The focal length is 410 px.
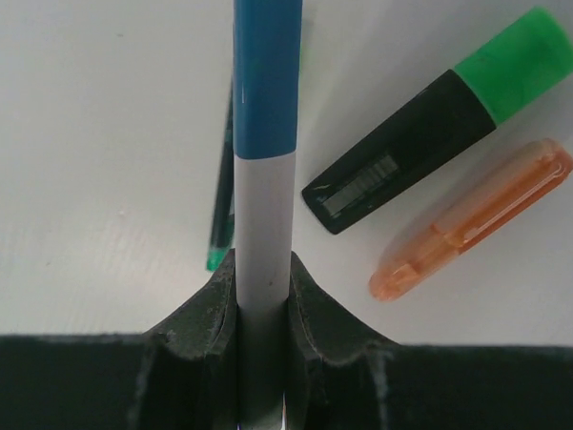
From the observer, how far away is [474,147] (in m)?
0.17

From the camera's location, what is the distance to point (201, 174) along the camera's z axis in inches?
7.29

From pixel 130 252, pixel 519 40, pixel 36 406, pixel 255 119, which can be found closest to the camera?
pixel 36 406

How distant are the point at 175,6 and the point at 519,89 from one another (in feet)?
0.45

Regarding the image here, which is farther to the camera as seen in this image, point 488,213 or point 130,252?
point 130,252

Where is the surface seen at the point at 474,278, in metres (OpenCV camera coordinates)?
(0.080, 0.027, 0.179)

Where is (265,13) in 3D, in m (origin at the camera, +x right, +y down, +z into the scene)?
(-0.003, -0.031, 0.064)

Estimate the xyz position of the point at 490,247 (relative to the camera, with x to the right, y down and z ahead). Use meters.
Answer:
(0.085, 0.013, 0.175)

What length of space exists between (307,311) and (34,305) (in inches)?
7.67

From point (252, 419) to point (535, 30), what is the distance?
149 millimetres

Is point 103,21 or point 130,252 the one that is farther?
point 130,252

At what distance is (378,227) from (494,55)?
0.08m

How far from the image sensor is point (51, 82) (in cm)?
18.5

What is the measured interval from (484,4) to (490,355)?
0.16 meters

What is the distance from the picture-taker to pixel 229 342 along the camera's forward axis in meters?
0.07

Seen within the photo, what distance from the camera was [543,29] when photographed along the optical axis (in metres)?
0.14

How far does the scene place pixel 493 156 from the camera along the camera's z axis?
0.543 ft

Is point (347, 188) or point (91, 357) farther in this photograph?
point (347, 188)

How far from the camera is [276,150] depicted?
7.8cm

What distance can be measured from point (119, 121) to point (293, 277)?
0.12 m

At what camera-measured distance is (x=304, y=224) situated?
183 millimetres

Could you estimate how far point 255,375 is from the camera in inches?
3.64

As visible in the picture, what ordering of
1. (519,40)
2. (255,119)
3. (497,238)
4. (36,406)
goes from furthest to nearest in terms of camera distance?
(497,238) > (519,40) > (255,119) > (36,406)
